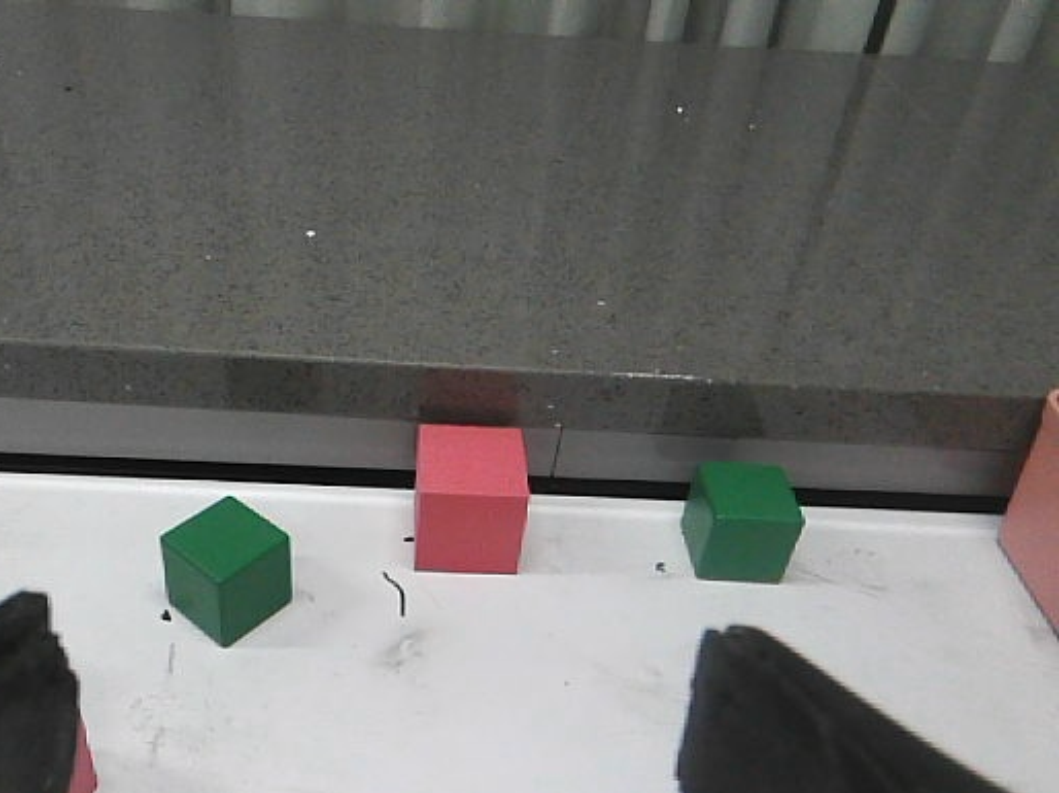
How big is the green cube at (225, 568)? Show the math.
Actual span ≈ 6.9 cm
Opposite edges: (175, 605), (279, 530)
Span in the image = √((279 - 175)² + (605 - 530)²) = 128 px
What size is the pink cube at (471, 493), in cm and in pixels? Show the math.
Actual span ≈ 8.2 cm
Opposite edges: (469, 572), (474, 428)
Span in the image = √((474 - 469)² + (572 - 428)²) = 144 px
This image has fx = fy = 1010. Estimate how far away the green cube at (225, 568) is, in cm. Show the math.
Depth = focal length · actual span / span in the image = 1010 · 6.9 / 128 = 54.4 cm
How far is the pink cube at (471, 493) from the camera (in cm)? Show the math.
Depth = focal length · actual span / span in the image = 1010 · 8.2 / 144 = 57.5 cm
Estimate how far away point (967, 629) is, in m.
0.558
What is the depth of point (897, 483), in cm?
62.4
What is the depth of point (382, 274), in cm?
64.5
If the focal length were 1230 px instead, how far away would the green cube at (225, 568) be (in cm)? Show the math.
Depth = focal length · actual span / span in the image = 1230 · 6.9 / 128 = 66.3 cm
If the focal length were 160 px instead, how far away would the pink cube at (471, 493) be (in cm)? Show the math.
Depth = focal length · actual span / span in the image = 160 · 8.2 / 144 = 9.1 cm
